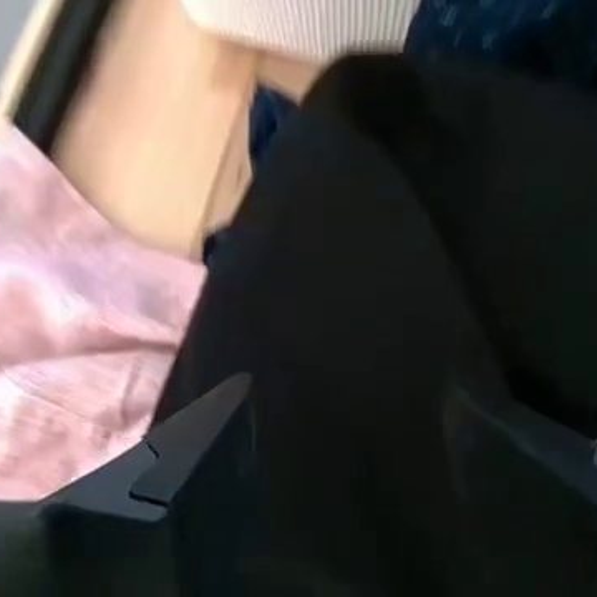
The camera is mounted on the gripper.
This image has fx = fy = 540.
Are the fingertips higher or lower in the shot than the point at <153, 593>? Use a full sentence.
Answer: The fingertips are higher in the shot.
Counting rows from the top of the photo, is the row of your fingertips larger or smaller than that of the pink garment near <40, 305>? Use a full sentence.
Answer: The row number is larger for the fingertips.
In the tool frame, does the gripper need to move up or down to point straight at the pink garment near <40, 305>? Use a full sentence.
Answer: For pointing at the pink garment near <40, 305>, the required vertical shift in the end effector's frame is down.
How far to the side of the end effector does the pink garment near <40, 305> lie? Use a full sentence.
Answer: The left/right displacement of the pink garment near <40, 305> relative to the tool tip is 12.2 centimetres left.
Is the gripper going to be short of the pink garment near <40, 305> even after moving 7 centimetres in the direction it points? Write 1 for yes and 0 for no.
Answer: 1
